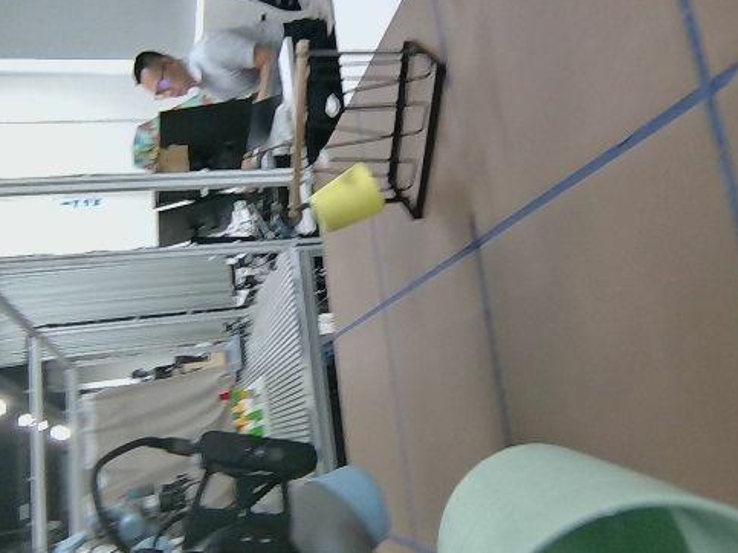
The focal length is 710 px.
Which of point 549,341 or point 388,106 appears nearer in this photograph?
point 549,341

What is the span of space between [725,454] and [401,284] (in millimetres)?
678

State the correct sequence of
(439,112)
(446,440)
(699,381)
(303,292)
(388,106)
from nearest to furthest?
(699,381) → (439,112) → (446,440) → (388,106) → (303,292)

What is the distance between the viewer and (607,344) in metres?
0.623

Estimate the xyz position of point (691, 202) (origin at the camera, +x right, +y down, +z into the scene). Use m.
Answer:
(0.235, -0.054, 0.507)

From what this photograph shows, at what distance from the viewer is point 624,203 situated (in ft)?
1.905

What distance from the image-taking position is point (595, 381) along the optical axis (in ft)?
2.120

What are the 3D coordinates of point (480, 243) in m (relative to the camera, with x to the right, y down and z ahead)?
(0.135, -0.040, 0.849)

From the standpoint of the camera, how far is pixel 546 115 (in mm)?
681

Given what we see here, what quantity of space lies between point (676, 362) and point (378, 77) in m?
0.765

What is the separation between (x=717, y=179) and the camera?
0.481 metres

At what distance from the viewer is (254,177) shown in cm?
159.8

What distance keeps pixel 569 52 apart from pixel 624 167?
13.1 centimetres

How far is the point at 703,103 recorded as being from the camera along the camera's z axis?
48.7 cm

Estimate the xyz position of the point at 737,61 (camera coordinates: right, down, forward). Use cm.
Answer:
(24.2, -14.1, 45.4)

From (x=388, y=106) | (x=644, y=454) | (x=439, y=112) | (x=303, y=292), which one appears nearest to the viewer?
(x=644, y=454)

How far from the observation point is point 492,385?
33.49 inches

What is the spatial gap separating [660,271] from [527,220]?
20.7cm

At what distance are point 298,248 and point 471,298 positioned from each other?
143.7 cm

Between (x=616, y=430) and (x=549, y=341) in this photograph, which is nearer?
(x=616, y=430)

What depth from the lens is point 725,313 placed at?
0.487 metres

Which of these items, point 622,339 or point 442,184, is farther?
point 442,184

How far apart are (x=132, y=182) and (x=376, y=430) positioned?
2.462 ft
